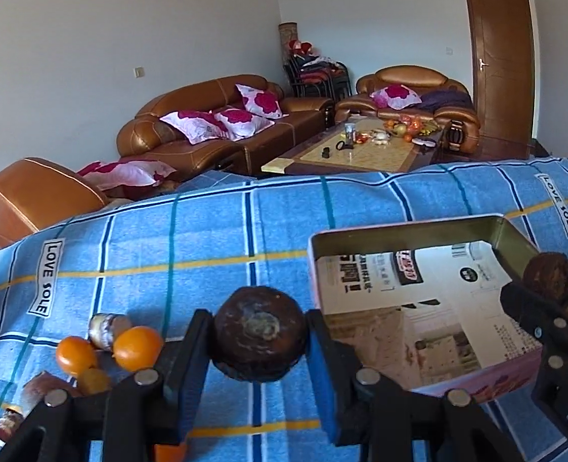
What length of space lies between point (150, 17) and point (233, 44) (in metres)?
1.142

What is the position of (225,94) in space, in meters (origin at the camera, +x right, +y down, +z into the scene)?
(-0.540, -1.305, 2.729)

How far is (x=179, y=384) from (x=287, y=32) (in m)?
4.672

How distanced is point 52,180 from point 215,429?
3.513 ft

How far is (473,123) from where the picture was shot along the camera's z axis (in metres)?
2.520

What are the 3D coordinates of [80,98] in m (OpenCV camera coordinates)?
(-1.497, -1.014, 1.795)

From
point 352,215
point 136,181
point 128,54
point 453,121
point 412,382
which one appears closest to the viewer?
point 412,382

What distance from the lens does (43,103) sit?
1543 millimetres

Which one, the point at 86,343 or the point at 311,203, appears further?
the point at 311,203

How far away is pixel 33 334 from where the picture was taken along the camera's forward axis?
226 millimetres

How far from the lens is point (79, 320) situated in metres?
0.244

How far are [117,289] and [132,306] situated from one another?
0.088ft

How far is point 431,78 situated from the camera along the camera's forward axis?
300.7 cm

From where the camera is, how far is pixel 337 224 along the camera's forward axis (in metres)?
0.296

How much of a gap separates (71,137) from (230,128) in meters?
1.243

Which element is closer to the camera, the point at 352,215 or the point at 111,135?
the point at 352,215

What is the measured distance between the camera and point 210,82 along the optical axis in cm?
267.4

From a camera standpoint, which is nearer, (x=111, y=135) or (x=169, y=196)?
(x=169, y=196)

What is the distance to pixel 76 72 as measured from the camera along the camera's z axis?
1.704 meters

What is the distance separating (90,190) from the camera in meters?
0.886

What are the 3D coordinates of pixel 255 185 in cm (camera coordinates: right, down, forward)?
(-3.0, -4.8, 32.3)

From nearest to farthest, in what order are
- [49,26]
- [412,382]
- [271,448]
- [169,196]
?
1. [271,448]
2. [412,382]
3. [169,196]
4. [49,26]

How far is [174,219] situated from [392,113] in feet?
9.768
